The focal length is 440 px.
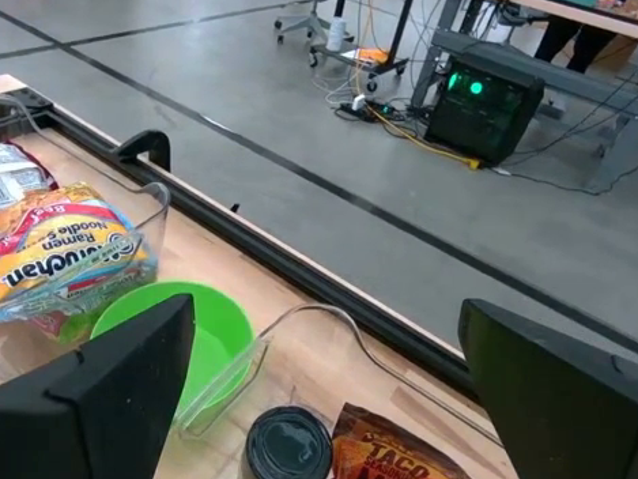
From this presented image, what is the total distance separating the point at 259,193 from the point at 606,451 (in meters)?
2.07

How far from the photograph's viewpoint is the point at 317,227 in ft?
6.52

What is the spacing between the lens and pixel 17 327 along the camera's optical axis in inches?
13.73

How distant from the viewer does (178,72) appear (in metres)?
3.00

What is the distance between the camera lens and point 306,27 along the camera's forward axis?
4.05 metres

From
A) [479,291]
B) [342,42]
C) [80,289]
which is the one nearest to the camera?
[80,289]

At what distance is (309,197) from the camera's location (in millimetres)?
2156

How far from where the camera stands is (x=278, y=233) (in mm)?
1900

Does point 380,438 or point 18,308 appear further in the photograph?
point 18,308

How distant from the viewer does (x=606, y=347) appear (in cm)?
178.5

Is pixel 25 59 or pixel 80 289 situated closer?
pixel 80 289

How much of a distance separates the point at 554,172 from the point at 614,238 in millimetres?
635

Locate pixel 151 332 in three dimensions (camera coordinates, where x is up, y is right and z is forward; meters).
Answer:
(-0.017, -0.031, 0.079)

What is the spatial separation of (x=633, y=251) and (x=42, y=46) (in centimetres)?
388.8

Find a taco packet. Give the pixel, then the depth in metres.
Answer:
(397, 457), 0.250 metres

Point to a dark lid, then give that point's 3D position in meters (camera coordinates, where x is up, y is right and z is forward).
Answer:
(289,442), at (-0.103, -0.015, 0.222)

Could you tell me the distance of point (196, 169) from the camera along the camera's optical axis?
2158 millimetres

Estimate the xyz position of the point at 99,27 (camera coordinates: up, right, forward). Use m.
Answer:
(1.691, -1.752, 3.390)

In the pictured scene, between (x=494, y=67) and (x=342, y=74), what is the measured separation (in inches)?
51.35
